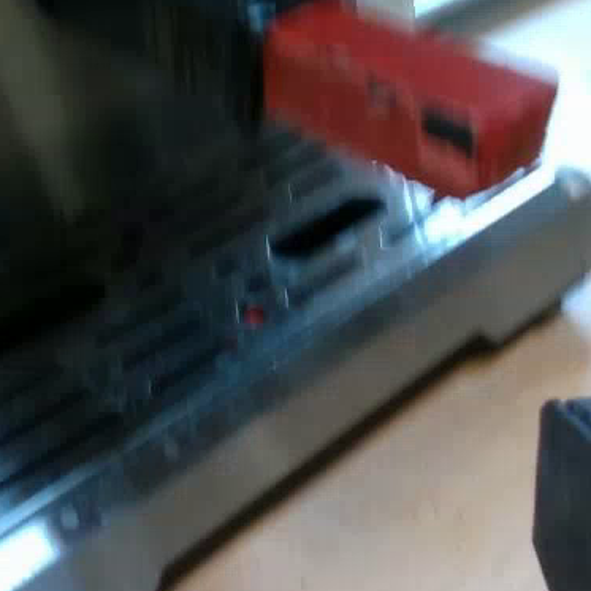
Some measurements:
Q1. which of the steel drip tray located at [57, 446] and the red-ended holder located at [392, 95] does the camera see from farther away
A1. steel drip tray

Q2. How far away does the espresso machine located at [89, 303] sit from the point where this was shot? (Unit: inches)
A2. 13.3

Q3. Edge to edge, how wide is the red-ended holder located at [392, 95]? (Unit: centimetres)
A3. 2.3

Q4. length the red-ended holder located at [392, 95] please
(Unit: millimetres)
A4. 49

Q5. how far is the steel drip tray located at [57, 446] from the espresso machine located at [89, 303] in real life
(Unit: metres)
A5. 0.068

